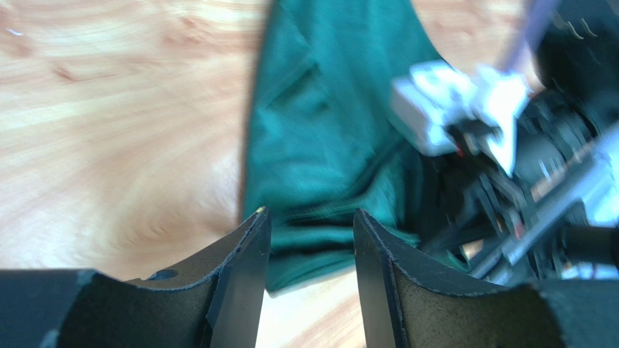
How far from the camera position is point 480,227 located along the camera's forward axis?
235mm

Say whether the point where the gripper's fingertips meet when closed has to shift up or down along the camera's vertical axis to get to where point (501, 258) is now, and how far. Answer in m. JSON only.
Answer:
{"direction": "down", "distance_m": 0.085}

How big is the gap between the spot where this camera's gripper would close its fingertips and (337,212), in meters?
0.099

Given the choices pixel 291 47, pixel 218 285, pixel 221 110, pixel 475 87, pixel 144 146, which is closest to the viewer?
pixel 218 285

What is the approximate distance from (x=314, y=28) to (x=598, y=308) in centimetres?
26.1

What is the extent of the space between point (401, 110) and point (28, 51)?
201 mm

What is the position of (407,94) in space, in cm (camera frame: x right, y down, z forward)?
(5.2, -4.6, 17.4)

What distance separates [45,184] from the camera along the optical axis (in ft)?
0.528

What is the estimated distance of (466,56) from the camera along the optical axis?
0.381 meters

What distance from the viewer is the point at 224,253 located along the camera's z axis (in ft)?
0.295

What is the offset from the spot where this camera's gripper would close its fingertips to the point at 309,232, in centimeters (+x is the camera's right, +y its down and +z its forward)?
(-0.3, 2.1, 7.9)

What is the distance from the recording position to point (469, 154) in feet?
0.640

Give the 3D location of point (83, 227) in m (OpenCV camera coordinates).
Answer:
(-0.125, 0.028, 0.169)

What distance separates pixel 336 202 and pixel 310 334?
0.339ft

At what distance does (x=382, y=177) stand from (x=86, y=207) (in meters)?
0.207

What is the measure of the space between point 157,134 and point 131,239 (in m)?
0.064

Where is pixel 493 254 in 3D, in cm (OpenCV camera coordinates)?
(22.7, 9.8, 39.4)

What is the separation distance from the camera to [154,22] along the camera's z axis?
195 mm

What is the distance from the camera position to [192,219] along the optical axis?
0.199 meters

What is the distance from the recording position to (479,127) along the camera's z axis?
168mm

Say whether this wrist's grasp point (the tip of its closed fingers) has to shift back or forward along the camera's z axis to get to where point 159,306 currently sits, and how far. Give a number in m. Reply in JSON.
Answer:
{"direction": "back", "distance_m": 0.105}

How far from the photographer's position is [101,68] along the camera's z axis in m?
0.178

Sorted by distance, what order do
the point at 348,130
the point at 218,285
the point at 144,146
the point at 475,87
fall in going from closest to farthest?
1. the point at 218,285
2. the point at 475,87
3. the point at 144,146
4. the point at 348,130

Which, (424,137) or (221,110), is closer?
(424,137)

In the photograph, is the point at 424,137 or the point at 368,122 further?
the point at 368,122

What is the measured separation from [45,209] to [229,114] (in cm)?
11.5

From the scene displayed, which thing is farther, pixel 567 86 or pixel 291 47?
pixel 291 47
